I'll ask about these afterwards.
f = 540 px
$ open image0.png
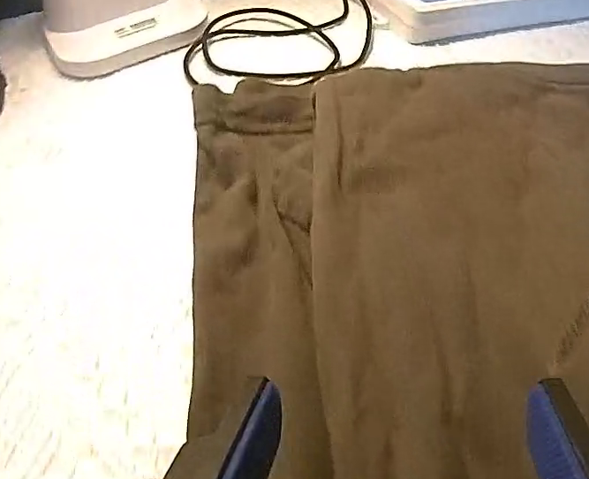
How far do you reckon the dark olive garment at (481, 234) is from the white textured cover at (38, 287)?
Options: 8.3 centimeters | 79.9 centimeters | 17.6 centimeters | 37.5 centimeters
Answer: 17.6 centimeters
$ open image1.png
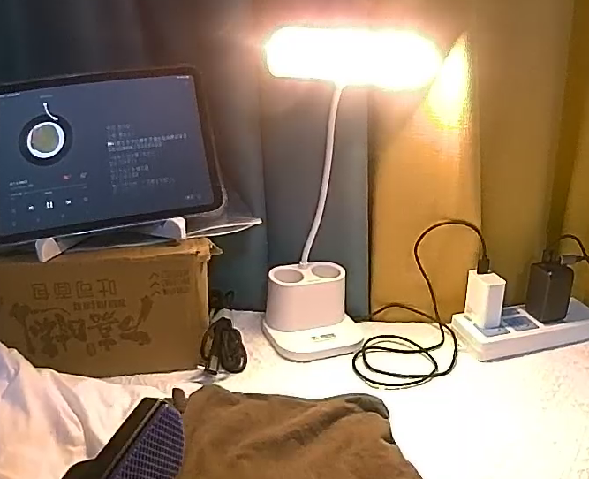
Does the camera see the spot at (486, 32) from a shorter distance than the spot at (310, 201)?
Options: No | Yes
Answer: Yes
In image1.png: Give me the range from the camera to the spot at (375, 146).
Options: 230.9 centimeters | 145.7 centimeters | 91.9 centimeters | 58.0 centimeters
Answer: 58.0 centimeters
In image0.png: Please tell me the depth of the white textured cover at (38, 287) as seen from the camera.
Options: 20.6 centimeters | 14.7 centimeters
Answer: 20.6 centimeters
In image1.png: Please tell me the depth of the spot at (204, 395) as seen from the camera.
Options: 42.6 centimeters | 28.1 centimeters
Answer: 42.6 centimeters
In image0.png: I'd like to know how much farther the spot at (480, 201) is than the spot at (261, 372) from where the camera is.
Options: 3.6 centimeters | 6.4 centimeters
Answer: 3.6 centimeters
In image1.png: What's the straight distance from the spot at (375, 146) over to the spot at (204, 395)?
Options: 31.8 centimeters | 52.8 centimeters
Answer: 31.8 centimeters
